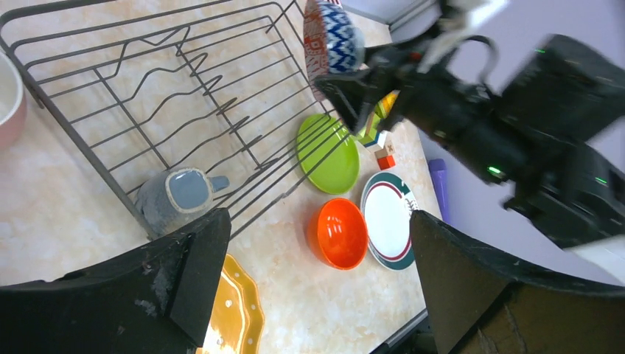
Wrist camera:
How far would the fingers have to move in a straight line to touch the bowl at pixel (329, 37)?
Around 0.237 meters to the bowl at pixel (329, 37).
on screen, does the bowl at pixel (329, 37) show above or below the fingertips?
In the photo, the bowl at pixel (329, 37) is above the fingertips.
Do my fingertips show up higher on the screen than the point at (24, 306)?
Yes.
